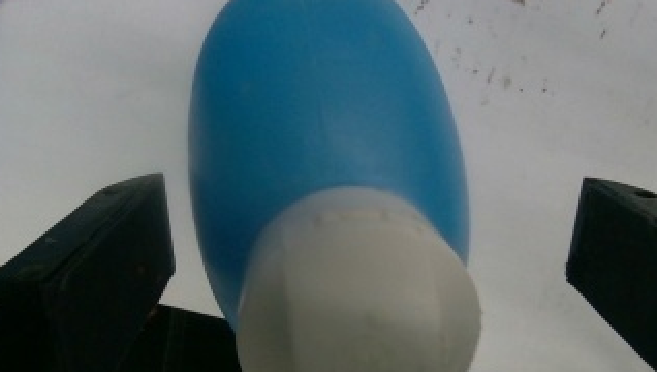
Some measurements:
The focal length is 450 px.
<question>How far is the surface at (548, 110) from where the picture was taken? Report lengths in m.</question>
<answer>0.274 m</answer>
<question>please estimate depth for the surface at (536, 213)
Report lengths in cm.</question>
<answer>29.9 cm</answer>
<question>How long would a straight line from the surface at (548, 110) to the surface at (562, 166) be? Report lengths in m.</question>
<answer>0.040 m</answer>
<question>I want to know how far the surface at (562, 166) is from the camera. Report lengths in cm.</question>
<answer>28.8 cm</answer>
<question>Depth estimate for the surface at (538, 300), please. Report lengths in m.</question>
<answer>0.325 m</answer>
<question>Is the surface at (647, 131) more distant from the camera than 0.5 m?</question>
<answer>no</answer>
